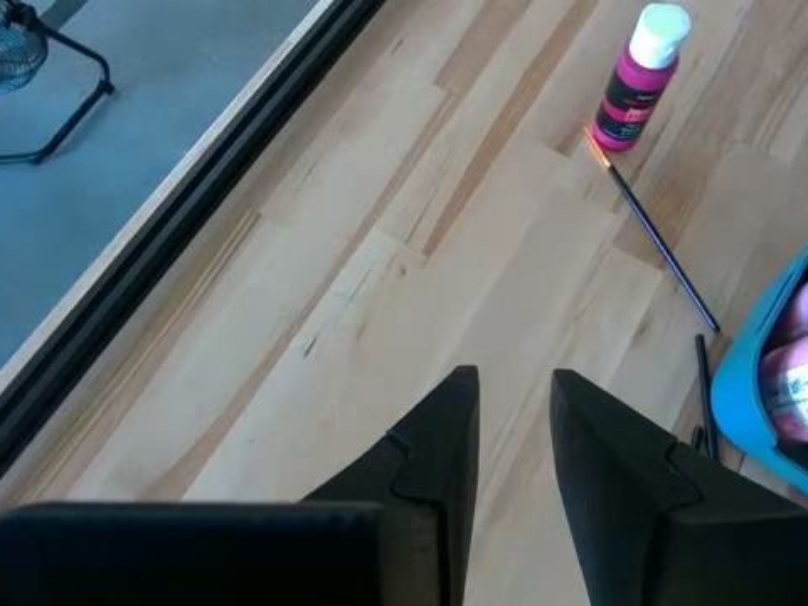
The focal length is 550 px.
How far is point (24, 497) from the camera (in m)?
0.301
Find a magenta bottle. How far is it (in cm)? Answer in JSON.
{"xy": [645, 66], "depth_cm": 30.2}
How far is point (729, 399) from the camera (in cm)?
27.8
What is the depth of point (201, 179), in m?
0.345
